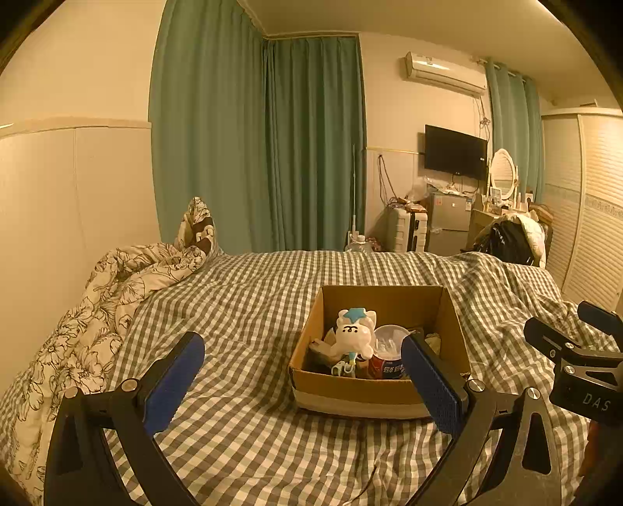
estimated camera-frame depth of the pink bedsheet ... Not visible.
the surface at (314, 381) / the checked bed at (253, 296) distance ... 31.6 cm.
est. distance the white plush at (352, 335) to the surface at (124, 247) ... 58.9 cm.
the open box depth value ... 23.9 cm.
